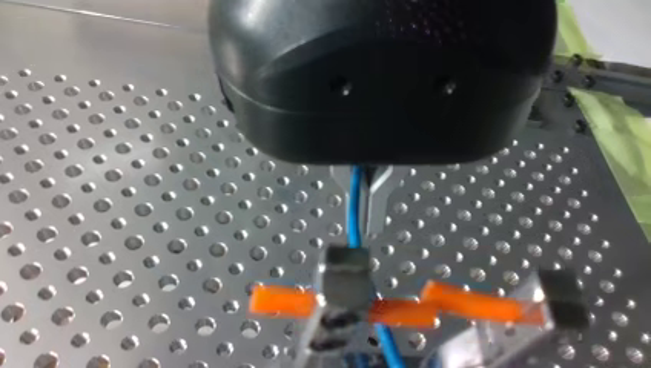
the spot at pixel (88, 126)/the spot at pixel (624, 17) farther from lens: The spot at pixel (624, 17).
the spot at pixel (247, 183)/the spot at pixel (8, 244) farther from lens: The spot at pixel (247, 183).
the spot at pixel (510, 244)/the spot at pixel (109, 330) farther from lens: The spot at pixel (510, 244).
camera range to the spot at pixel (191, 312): 21.4 centimeters.
